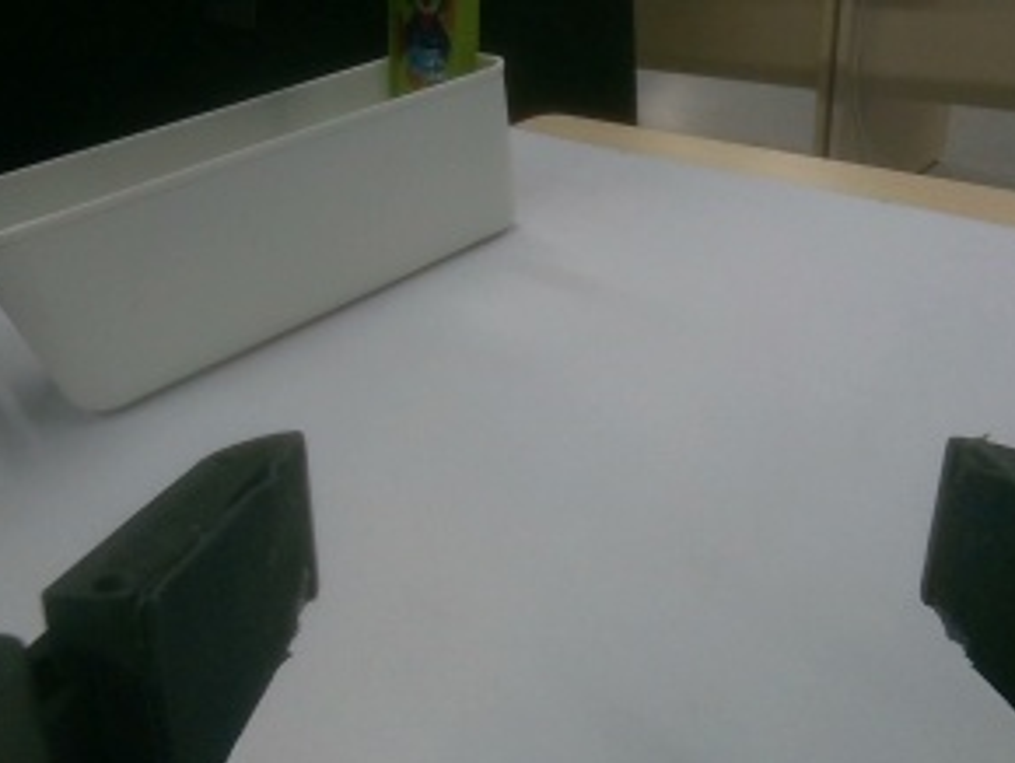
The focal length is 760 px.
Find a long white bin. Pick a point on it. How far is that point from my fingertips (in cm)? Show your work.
Where the fingertips would meet: at (608, 464), depth ≈ 11.2 cm
Long white bin: at (187, 236), depth ≈ 33.9 cm
Ahead = object depth − fingertip depth = 33.9 − 11.2 = 22.7 cm
Right of the fingertips ≈ -17.0 cm
Down from the fingertips ≈ -8.9 cm
Total distance = √(ahead² + right² + down²) = √(22.7² + (-17.0)² + (-8.9)²) = 29.7 cm
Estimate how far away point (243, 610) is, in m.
0.077
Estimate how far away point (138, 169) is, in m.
0.409
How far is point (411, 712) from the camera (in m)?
0.212
